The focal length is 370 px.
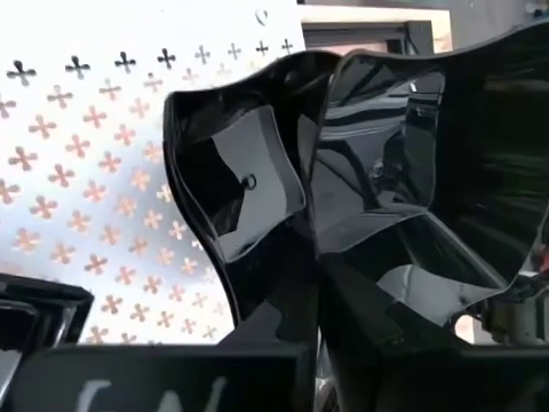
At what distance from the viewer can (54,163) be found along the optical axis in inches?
4.71

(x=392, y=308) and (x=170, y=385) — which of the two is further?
(x=392, y=308)

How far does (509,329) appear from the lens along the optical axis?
17.95 inches

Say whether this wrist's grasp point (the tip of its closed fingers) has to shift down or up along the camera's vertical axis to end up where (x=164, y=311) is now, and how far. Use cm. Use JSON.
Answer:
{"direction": "down", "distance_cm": 2.1}

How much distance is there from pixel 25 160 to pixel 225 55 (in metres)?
0.09

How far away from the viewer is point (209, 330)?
15.9cm

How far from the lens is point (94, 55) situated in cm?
12.5

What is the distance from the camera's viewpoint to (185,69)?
146 mm

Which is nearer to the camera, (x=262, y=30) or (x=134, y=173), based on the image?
(x=134, y=173)

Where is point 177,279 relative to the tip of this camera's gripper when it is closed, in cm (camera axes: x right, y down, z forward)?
(-5.3, 0.9, 4.0)

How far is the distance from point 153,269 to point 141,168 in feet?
0.13

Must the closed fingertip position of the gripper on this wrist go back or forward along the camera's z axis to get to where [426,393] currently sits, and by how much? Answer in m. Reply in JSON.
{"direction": "back", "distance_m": 0.065}

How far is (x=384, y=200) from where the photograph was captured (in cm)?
12.4

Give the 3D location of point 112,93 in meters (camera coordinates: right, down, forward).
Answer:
(-0.056, -0.039, 0.130)

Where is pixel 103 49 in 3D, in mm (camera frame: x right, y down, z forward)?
(-58, -53, 127)

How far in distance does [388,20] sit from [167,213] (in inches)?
15.63

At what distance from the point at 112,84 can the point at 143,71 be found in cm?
1.2

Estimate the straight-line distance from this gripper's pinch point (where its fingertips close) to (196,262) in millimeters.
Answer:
65

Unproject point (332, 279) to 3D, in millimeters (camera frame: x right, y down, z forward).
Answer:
(14, 17, 87)

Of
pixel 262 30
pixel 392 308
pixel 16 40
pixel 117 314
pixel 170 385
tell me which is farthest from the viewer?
pixel 262 30

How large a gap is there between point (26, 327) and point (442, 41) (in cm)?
60.8

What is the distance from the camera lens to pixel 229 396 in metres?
0.03

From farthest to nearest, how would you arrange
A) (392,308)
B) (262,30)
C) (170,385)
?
1. (262,30)
2. (392,308)
3. (170,385)

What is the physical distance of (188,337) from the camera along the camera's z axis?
0.15 meters

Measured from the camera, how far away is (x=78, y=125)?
124mm

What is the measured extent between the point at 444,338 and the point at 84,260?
0.375ft

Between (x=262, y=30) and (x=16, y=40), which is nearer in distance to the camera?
(x=16, y=40)
